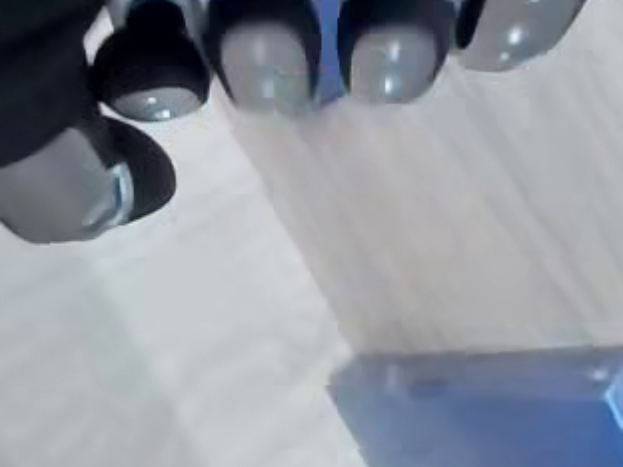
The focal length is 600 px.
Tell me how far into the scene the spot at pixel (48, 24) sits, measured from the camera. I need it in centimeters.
Approximately 6.1 centimeters.

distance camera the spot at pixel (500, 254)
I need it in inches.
Approximately 11.9 inches.

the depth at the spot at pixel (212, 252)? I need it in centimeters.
Approximately 42.0 centimeters.

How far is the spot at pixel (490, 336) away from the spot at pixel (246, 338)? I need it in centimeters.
Approximately 16.6 centimeters.

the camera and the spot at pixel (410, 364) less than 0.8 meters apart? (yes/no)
Yes.

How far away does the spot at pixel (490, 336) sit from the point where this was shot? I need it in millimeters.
Approximately 336 millimeters.

